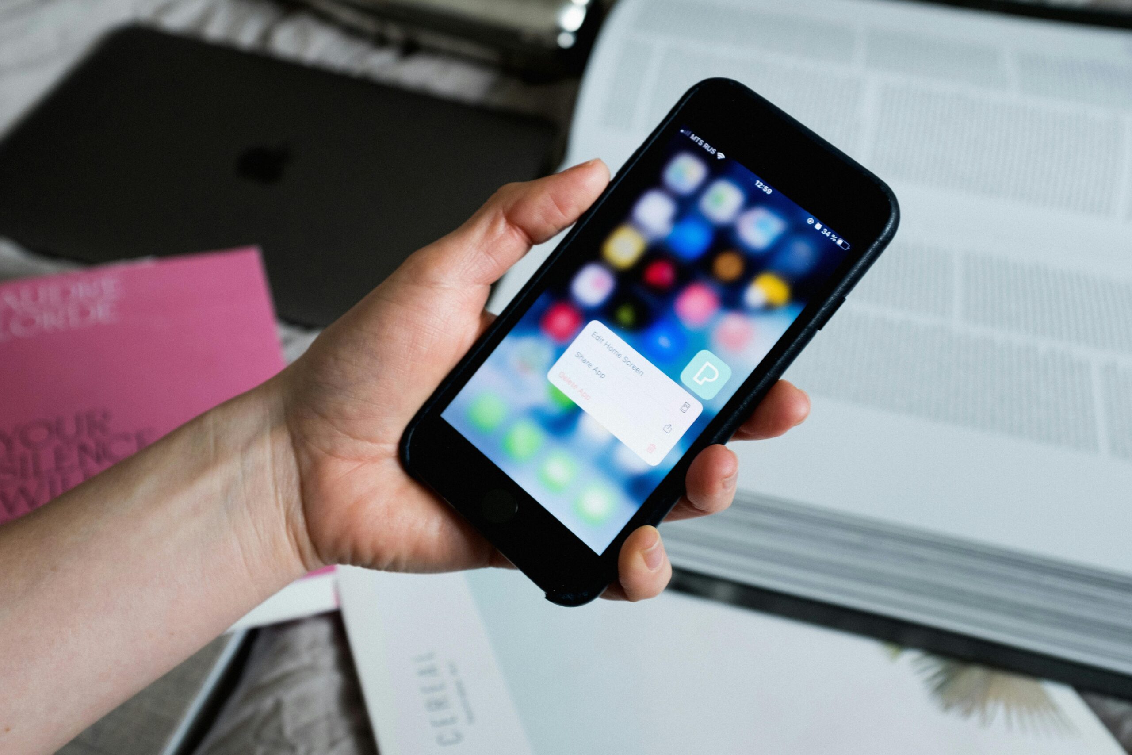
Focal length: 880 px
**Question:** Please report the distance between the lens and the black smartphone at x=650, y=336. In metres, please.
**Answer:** 0.236 metres

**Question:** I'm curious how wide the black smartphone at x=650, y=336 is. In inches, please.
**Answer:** 2.6 inches

